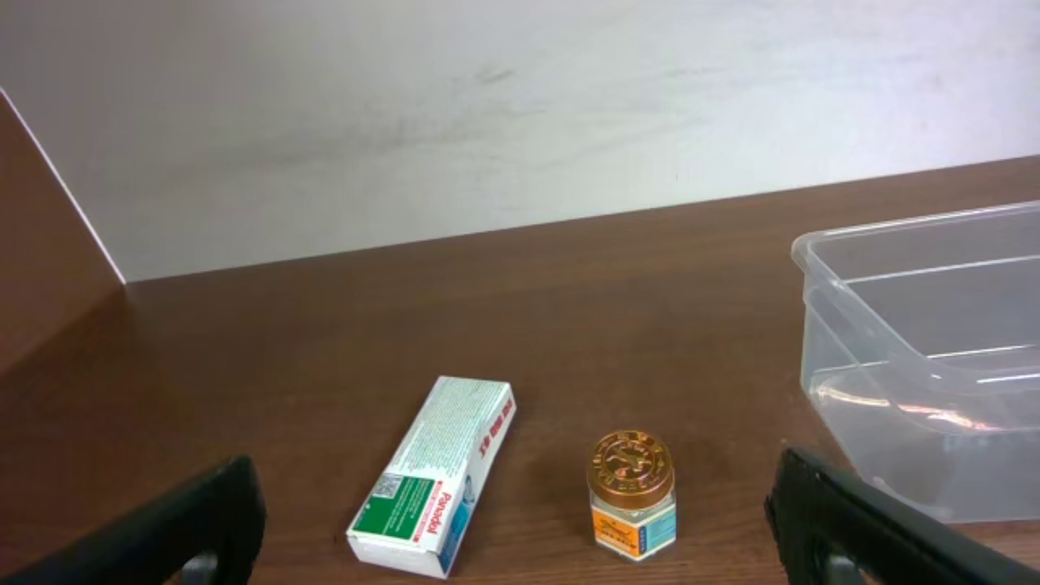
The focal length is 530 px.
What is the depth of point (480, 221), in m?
0.627
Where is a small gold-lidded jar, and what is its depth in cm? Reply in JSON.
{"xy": [629, 465], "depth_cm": 23.9}
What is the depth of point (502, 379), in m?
0.386
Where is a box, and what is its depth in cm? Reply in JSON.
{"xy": [407, 530], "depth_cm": 25.1}
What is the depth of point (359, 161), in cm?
59.5
